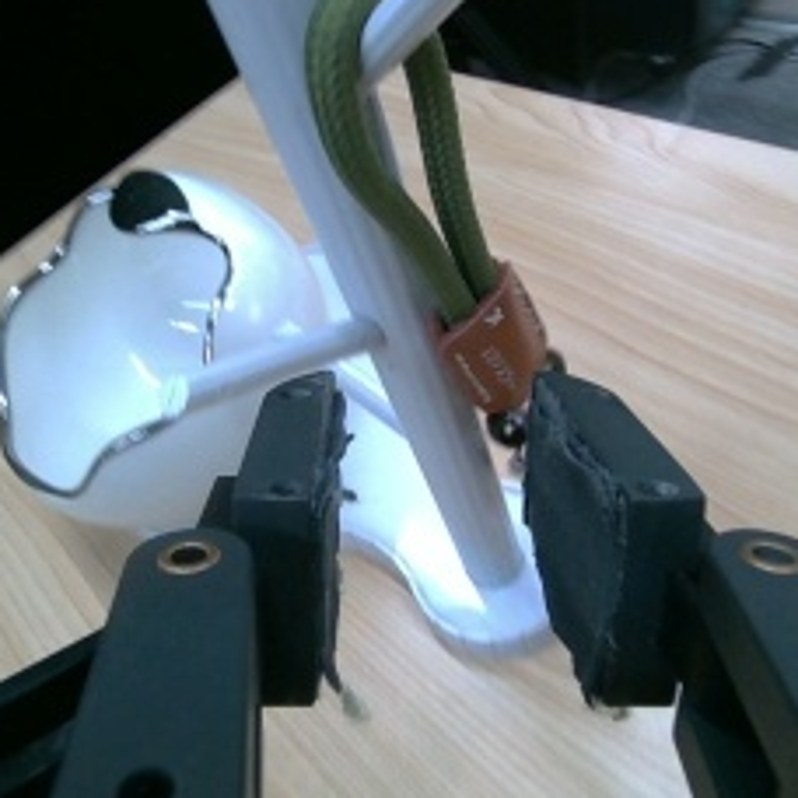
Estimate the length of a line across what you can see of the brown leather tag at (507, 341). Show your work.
True span ≈ 2.3 cm
Opposite edges: (467, 389), (535, 309)
Apparent span = sqrt((535 - 467)^2 + (389 - 309)^2) = 105 px
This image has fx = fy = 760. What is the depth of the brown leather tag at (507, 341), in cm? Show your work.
Distance from the camera = focal length * true span / apparent span = 760 * 2.3 / 105 = 16.6 cm
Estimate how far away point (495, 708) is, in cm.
23.6
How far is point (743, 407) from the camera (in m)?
0.275
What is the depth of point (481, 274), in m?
0.157
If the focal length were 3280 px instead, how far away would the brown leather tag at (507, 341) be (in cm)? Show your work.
Distance from the camera = focal length * true span / apparent span = 3280 * 2.3 / 105 = 71.8 cm
